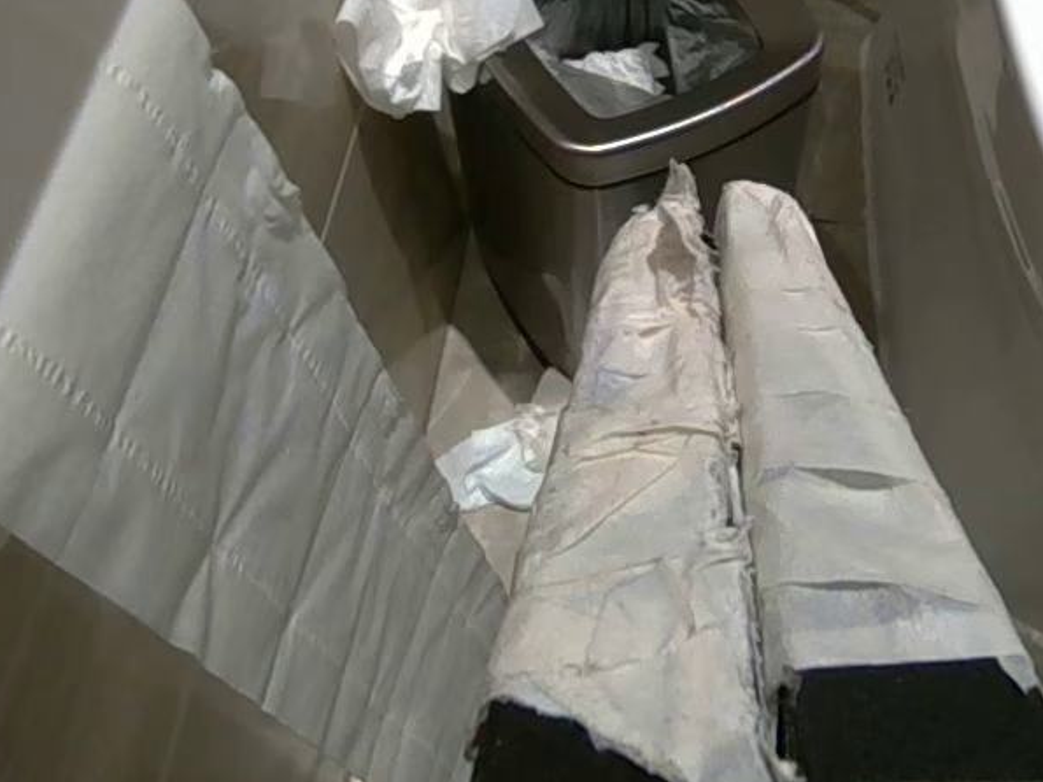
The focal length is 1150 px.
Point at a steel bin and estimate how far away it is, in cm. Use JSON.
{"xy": [624, 130], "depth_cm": 60.4}
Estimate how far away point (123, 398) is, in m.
0.21
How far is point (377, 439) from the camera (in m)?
0.35
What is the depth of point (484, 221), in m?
0.73
